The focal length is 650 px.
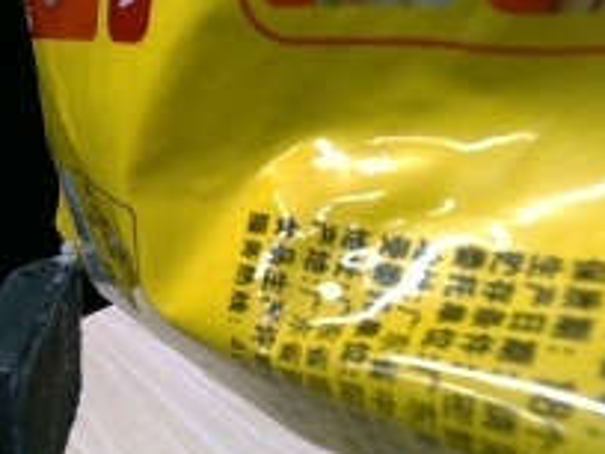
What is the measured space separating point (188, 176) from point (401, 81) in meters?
0.026

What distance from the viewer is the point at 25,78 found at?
0.821 metres

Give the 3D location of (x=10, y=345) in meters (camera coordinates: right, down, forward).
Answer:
(-0.040, 0.016, 0.082)

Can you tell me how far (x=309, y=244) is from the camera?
0.234ft

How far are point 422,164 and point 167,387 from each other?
29.7 centimetres

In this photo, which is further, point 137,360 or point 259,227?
point 137,360

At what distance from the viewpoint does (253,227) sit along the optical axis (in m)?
0.075

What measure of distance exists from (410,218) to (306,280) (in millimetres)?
12

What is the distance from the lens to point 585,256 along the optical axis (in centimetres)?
6.3

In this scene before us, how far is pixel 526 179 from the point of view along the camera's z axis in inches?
2.63

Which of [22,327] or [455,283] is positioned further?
[22,327]

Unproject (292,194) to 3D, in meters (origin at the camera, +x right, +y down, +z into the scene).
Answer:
(-0.001, -0.004, 0.073)

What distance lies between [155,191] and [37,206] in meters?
0.860

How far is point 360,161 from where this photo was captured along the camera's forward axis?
72 millimetres

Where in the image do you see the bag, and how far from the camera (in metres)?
(431, 167), 0.070 metres

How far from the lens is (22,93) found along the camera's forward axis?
0.821 m

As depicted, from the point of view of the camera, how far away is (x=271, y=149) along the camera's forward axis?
7.5 cm
